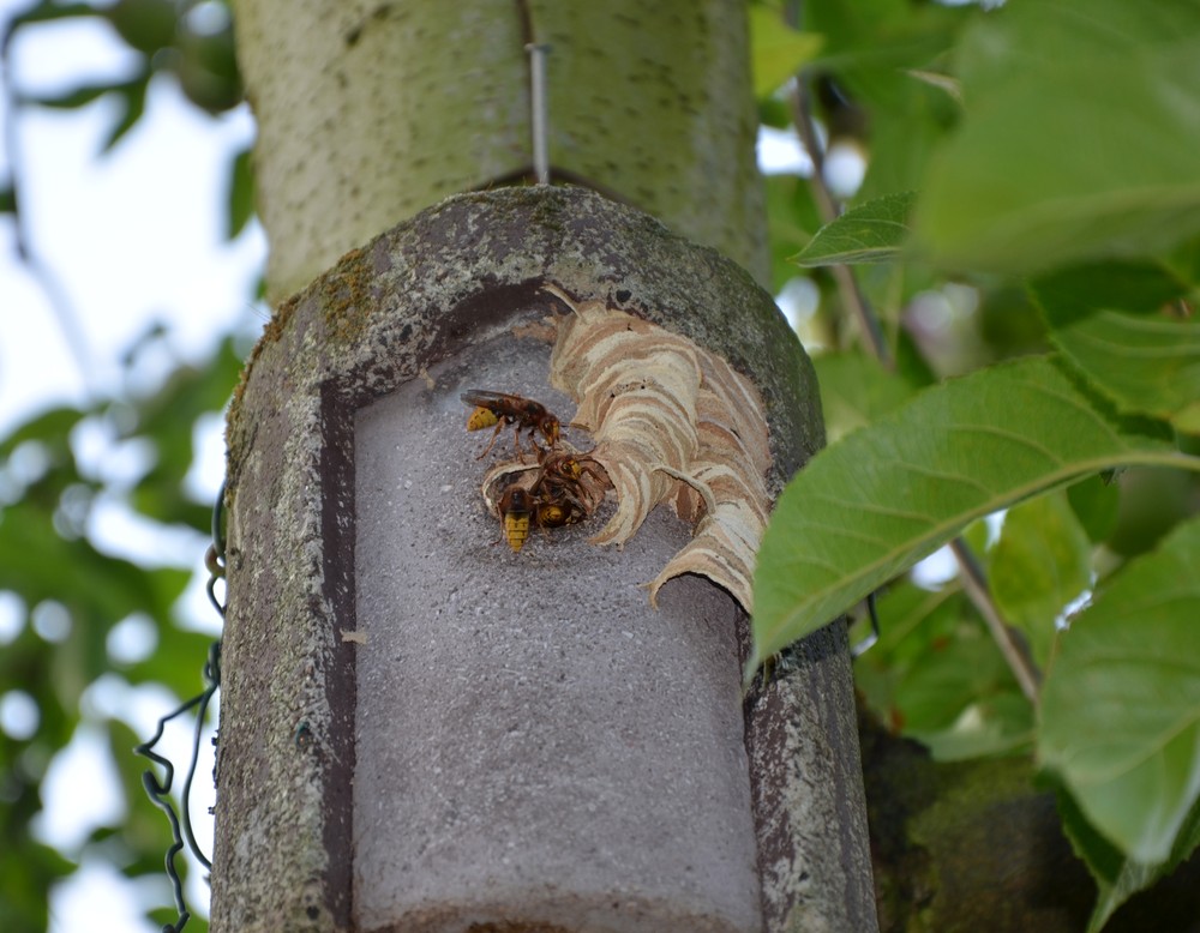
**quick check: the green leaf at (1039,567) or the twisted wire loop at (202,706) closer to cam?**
The twisted wire loop.

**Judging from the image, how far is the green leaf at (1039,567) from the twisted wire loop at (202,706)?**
25.2 cm.

